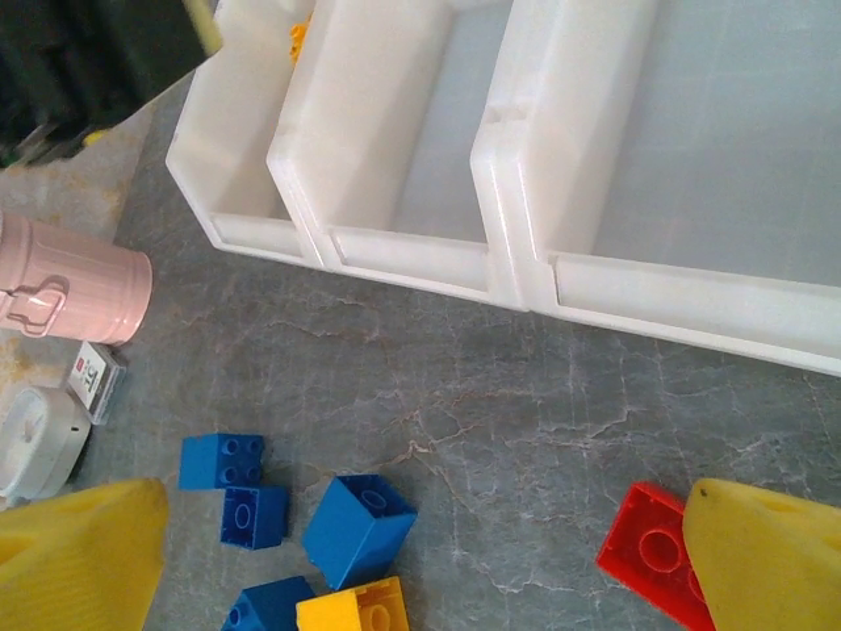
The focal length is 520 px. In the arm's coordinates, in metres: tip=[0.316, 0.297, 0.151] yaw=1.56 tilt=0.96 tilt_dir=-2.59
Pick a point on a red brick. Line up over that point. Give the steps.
Red brick: at (653, 550)
Where the gripper would land: (617, 491)
Gap right in the image ≈ 0.008 m
Gap up in the image ≈ -0.019 m
Image right, in the arm's axes = (cos(yaw), sin(yaw)) = (cos(1.56), sin(1.56)) = (0.011, 1.000)
Image up, in the arm's axes = (-sin(yaw), cos(yaw)) = (-1.000, 0.011)
Move = gap right × image right + gap up × image up = 0.008 × (0.011, 1.000) + (-0.019) × (-1.000, 0.011) = (0.019, 0.008) m
Goal = tip + move = (0.316, 0.297) + (0.019, 0.008) = (0.335, 0.305) m
Length of the move = √(0.019² + 0.008²) = 0.021 m
Lined up already (within 0.02 m)? 0.021 ≥ 0.02, so no
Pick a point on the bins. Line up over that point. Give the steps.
Bins: at (408, 250)
Where the gripper would land: (617, 491)
Gap right in the image ≈ -0.073 m
Gap up in the image ≈ 0.101 m
Image right, in the arm's axes = (cos(yaw), sin(yaw)) = (cos(1.56), sin(1.56)) = (0.011, 1.000)
Image up, in the arm's axes = (-sin(yaw), cos(yaw)) = (-1.000, 0.011)
Move = gap right × image right + gap up × image up = -0.073 × (0.011, 1.000) + 0.101 × (-1.000, 0.011) = (-0.102, -0.072) m
Goal = tip + move = (0.316, 0.297) + (-0.102, -0.072) = (0.214, 0.225) m
Length of the move = √((-0.102)² + (-0.072)²) = 0.125 m
Lined up already (within 0.02 m)? 0.125 ≥ 0.02, so no
